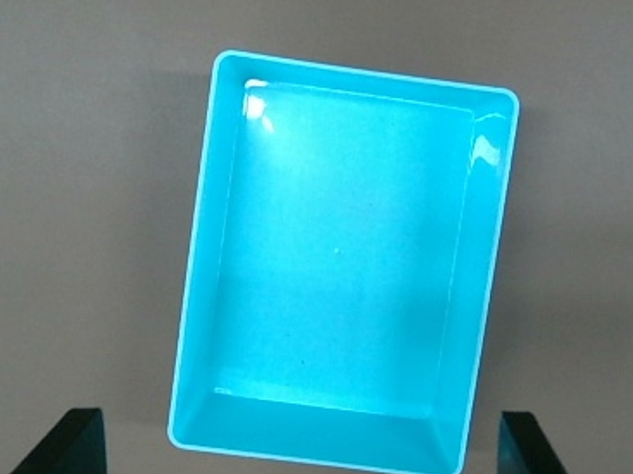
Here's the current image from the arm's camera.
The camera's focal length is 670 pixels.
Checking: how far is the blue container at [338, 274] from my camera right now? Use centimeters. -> around 63.7 cm
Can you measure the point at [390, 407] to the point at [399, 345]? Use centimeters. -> around 6.1 cm
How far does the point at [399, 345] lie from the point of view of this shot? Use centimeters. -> around 64.6 cm
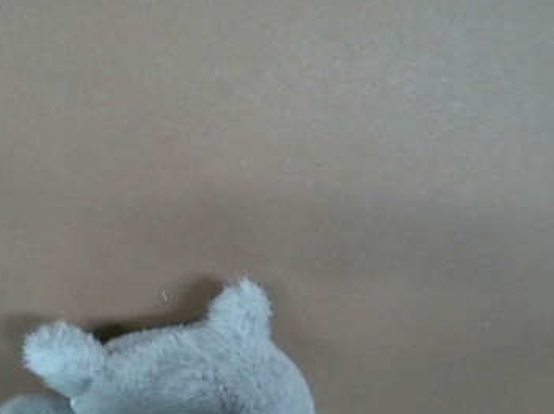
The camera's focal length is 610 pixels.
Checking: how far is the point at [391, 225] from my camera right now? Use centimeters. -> around 25.3 cm
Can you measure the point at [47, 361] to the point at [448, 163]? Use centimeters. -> around 17.2 cm
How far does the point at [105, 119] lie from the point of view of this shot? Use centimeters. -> around 21.6 cm
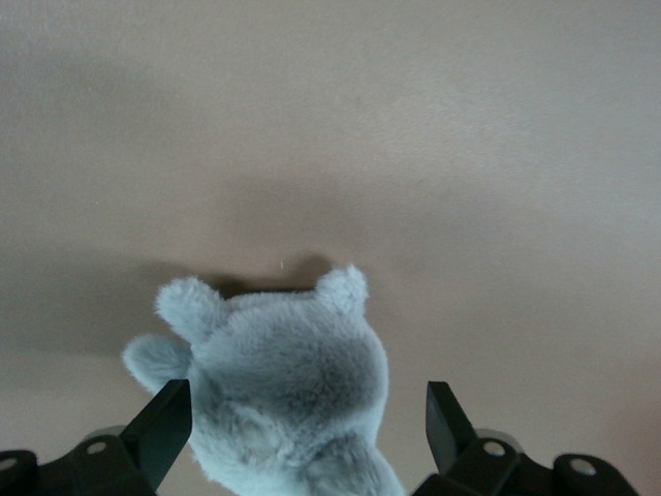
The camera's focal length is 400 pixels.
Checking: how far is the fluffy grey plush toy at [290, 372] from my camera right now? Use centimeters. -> around 14.7 cm
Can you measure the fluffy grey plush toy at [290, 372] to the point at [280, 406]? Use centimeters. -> around 1.2 cm
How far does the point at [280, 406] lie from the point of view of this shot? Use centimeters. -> around 14.3 cm
